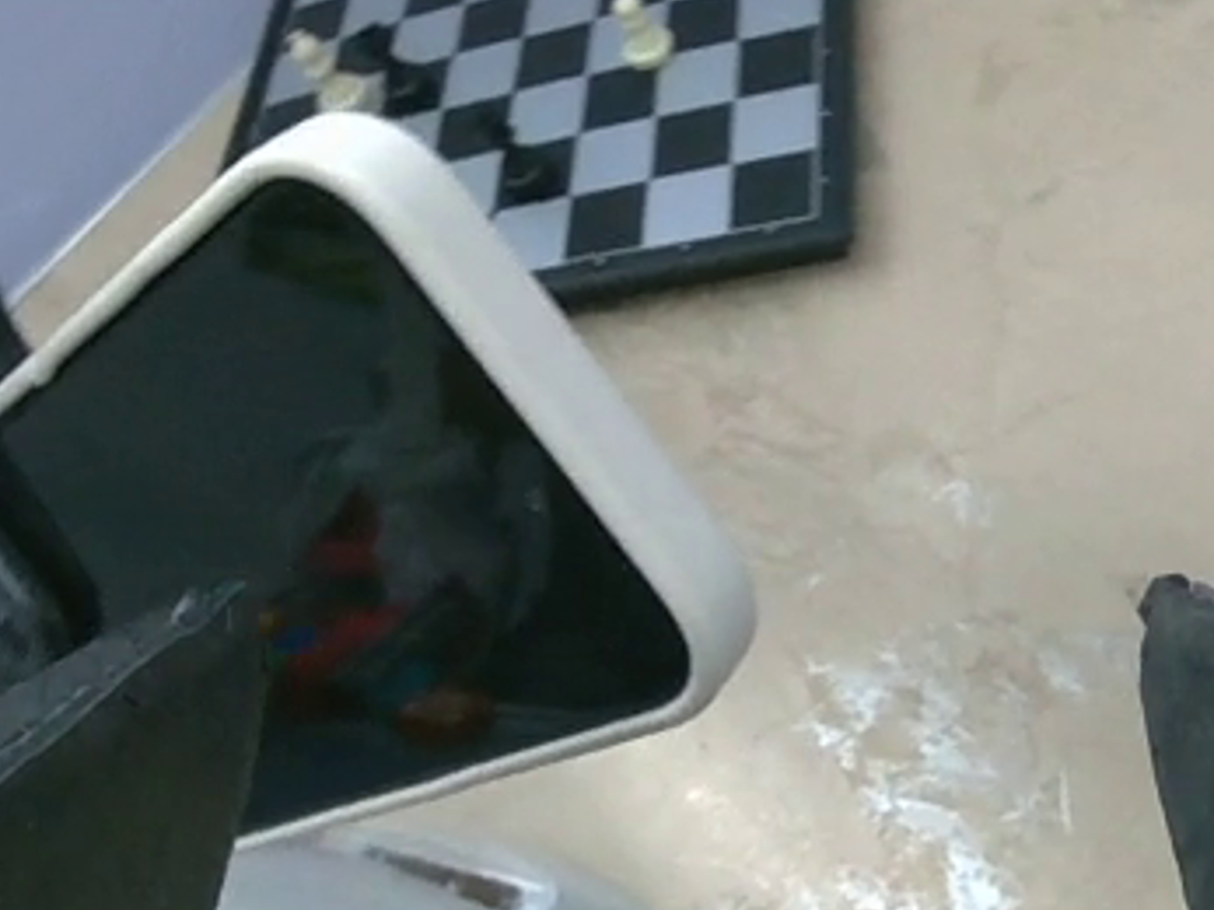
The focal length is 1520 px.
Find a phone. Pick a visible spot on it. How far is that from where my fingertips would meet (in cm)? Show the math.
Where the fingertips would meet: pixel (687, 693), depth ≈ 14.8 cm
Phone: pixel (323, 421), depth ≈ 17.2 cm
Ahead = object depth − fingertip depth = 17.2 − 14.8 = 2.4 cm
Right of the fingertips ≈ -4.1 cm
Down from the fingertips ≈ -2.6 cm
Total distance = √(ahead² + right² + down²) = √(2.4² + (-4.1)² + (-2.6)²) = 5.4 cm
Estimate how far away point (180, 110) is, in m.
0.85
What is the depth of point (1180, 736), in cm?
13.3
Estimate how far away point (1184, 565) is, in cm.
47.9
